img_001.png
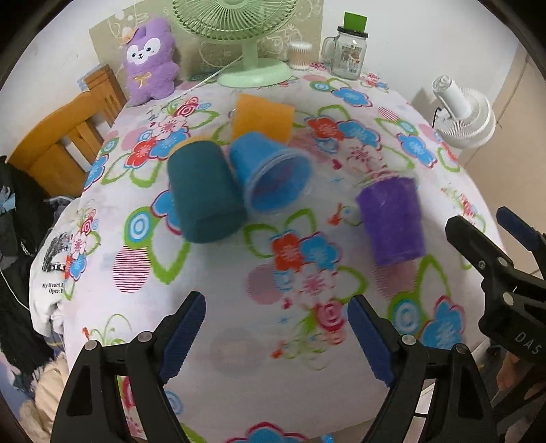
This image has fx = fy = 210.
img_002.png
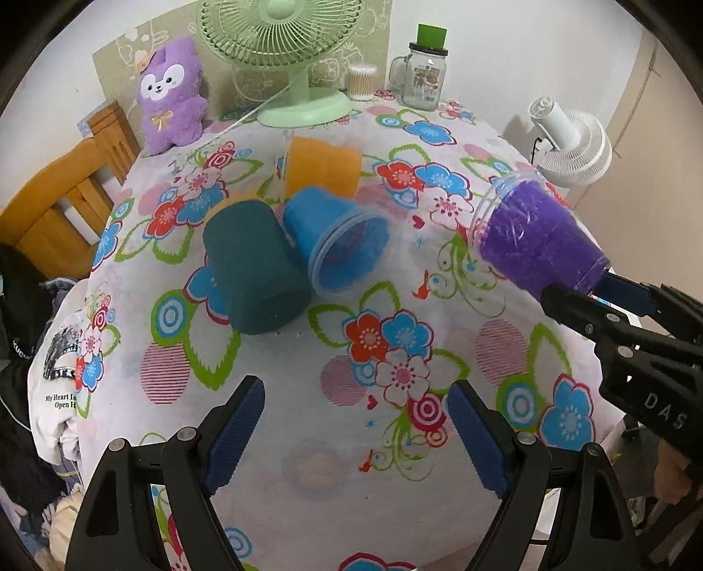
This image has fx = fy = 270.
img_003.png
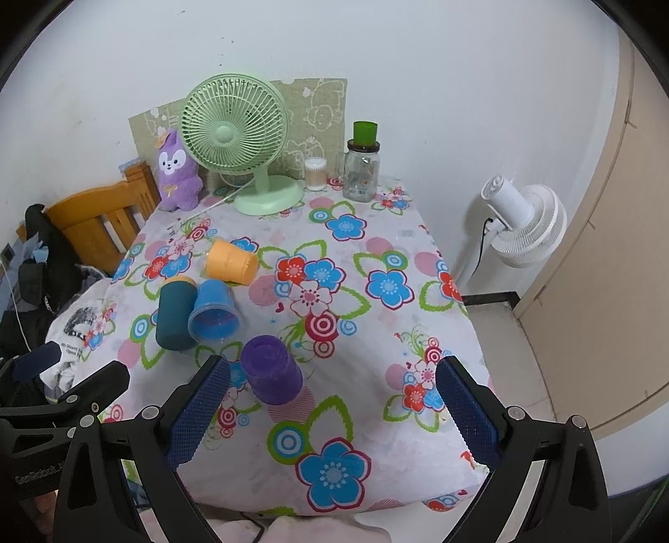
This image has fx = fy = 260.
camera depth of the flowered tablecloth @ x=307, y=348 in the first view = 16.7 cm
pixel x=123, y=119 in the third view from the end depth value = 33.6 cm
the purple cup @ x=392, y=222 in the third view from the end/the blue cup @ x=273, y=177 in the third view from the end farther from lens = the blue cup
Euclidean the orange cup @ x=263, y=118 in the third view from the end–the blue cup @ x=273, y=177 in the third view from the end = 7.7 cm
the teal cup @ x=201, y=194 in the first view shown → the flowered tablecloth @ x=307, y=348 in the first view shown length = 16.4 cm
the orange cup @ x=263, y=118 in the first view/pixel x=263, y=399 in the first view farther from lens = the orange cup @ x=263, y=118 in the first view
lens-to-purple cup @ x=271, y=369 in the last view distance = 24.8 cm
